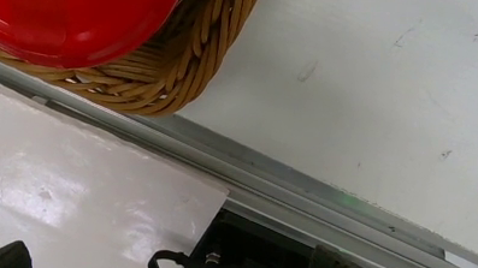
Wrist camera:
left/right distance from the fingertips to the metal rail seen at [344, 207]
right 10.8 centimetres

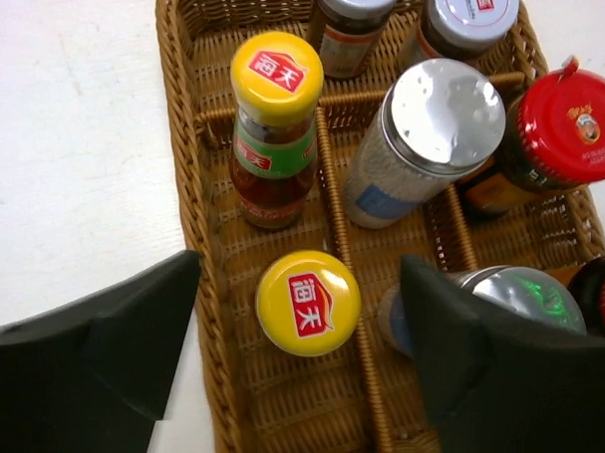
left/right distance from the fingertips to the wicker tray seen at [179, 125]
left 8.7 centimetres

